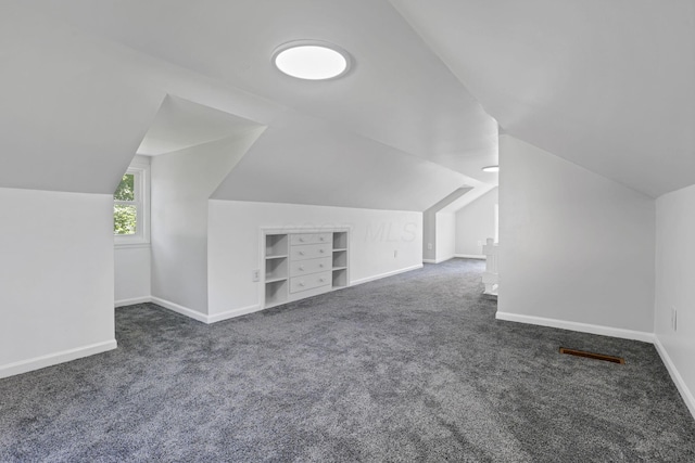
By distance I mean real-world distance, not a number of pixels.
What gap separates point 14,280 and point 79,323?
524 mm

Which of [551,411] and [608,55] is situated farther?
[551,411]

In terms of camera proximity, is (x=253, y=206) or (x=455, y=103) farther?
(x=253, y=206)

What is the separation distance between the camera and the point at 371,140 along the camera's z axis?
377 centimetres

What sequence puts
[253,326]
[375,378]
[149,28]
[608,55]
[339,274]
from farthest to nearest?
[339,274] > [253,326] > [375,378] > [149,28] > [608,55]

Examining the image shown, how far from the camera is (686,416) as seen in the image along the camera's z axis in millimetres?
1792

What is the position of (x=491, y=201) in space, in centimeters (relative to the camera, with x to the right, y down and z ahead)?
(381, -81, 909)

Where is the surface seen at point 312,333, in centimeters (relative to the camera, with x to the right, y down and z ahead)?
(-33, 95, 318)

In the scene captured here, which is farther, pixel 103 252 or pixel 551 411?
pixel 103 252

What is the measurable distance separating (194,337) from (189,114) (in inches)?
74.7

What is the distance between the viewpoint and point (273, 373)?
2336 mm

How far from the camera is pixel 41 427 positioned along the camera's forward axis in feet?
5.70

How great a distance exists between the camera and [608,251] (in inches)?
122

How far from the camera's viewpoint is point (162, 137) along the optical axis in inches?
130

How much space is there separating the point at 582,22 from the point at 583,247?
298 centimetres

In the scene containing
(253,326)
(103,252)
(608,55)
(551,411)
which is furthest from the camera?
(253,326)

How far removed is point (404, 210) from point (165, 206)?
441cm

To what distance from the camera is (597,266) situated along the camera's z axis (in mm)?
3145

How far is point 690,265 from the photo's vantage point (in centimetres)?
197

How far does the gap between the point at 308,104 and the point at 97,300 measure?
2292 mm

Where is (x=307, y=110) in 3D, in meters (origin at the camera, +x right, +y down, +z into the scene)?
(-0.32, -0.97, 2.73)

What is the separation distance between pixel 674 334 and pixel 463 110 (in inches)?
82.9

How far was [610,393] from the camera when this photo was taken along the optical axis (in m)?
2.06
